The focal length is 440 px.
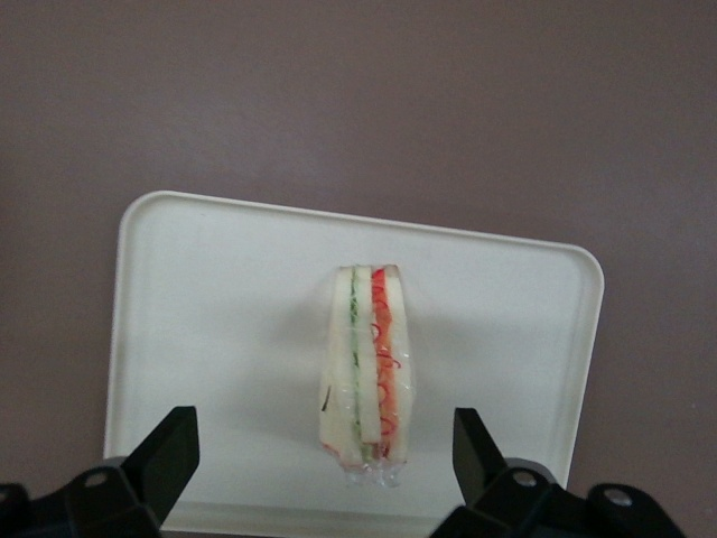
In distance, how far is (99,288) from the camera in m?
0.33

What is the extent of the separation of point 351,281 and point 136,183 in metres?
0.18

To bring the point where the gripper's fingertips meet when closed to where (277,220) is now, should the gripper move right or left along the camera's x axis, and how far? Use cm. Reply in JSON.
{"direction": "left", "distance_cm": 5.3}

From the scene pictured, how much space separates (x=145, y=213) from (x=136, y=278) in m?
0.05

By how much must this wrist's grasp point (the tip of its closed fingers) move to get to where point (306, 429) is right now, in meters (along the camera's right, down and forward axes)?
(-0.033, 0.075, 0.193)

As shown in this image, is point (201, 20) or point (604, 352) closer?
point (201, 20)

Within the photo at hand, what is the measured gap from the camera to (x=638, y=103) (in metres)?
0.35

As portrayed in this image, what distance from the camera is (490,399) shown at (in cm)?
36.6

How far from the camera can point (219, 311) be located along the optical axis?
1.115 feet

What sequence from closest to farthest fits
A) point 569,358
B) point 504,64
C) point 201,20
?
point 201,20 → point 504,64 → point 569,358

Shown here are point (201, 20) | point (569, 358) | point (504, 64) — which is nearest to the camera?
point (201, 20)

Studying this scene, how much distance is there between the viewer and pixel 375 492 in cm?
36.7

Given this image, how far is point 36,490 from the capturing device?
13.56 inches

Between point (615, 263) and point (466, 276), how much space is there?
13.1 centimetres

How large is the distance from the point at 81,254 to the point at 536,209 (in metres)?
0.36

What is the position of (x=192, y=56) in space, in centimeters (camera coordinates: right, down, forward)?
(-12.6, -16.2, 32.0)

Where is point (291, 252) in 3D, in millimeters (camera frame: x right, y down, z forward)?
(-54, -17, 340)

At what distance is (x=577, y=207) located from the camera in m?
0.36

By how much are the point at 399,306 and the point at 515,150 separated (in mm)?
158

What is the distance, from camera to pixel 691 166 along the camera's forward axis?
36.3cm

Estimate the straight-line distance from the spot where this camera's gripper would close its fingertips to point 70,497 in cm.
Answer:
8.5

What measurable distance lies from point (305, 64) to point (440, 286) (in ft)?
0.66

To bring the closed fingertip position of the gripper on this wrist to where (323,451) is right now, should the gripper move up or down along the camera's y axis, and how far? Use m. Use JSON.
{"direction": "down", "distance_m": 0.094}

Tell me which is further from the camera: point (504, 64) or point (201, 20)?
point (504, 64)

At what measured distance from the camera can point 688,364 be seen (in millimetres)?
381

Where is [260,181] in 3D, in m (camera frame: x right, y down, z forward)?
(-0.078, -0.072, 0.334)
